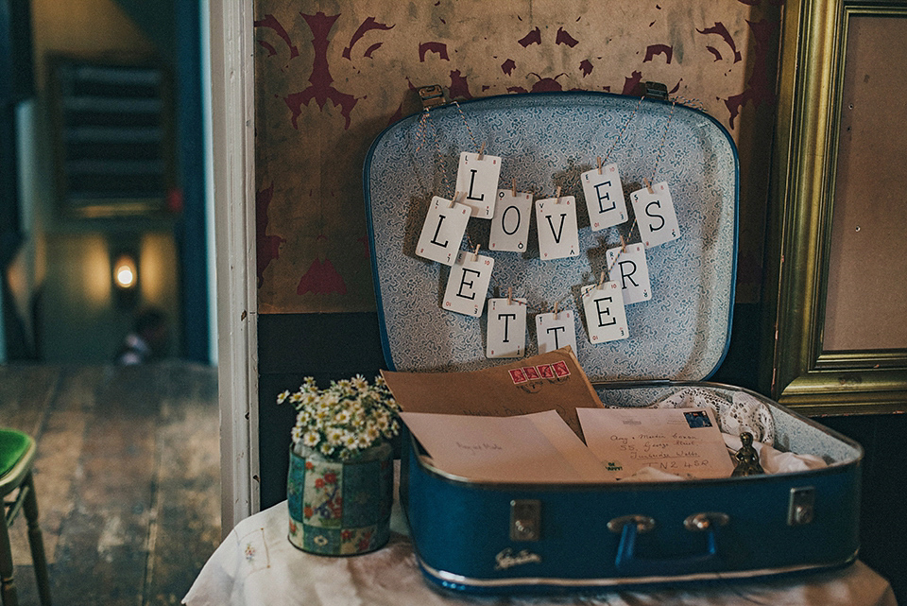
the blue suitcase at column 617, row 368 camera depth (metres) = 1.70
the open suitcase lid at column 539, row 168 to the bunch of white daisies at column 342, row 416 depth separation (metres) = 0.26
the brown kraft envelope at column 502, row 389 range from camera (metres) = 1.57
